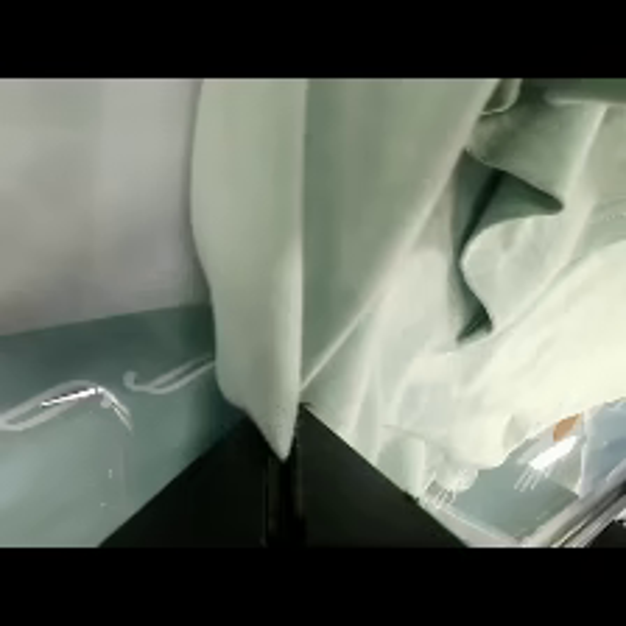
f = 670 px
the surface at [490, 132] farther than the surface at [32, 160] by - 69 millimeters.
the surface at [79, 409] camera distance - 147 millimeters.
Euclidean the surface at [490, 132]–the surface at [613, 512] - 588 millimeters.
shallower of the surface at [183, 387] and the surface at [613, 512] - The surface at [183, 387].
